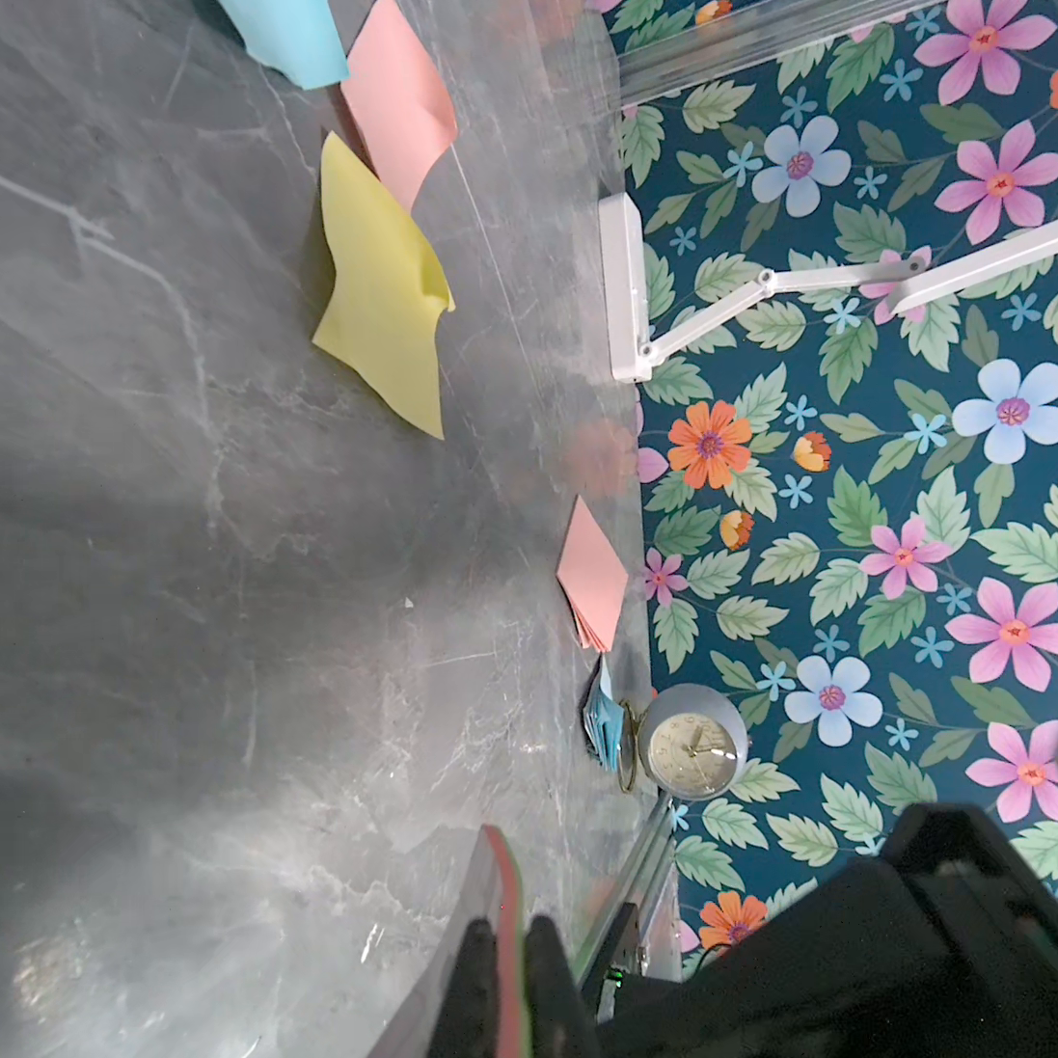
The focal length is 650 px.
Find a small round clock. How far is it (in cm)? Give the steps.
Location: (691, 729)
Opposite edges: (650, 705), (734, 775)
Apparent span = sqrt((734 - 650)**2 + (775 - 705)**2) = 109 px
Actual span ~ 8.4 cm
Distance from the camera = focal length * actual span / apparent span = 650 * 8.4 / 109 = 50.1 cm
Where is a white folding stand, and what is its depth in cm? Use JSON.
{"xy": [640, 351], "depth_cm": 57.3}
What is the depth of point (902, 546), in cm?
63.7
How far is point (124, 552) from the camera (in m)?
0.146
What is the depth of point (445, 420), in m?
0.287
